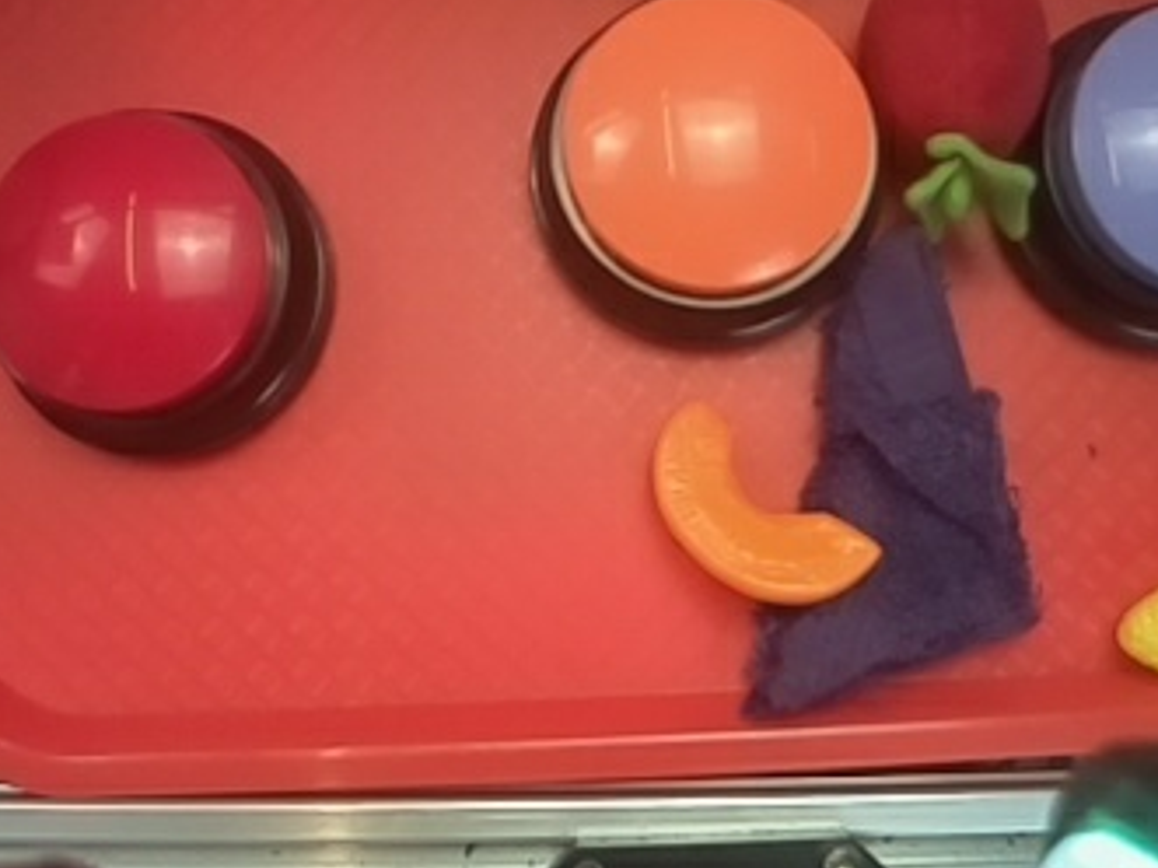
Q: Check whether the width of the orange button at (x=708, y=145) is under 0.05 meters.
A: no
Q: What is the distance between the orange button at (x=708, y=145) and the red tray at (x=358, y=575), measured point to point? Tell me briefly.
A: 0.135 meters
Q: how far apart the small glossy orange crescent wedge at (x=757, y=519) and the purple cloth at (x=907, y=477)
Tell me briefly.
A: 0.037 meters or so.
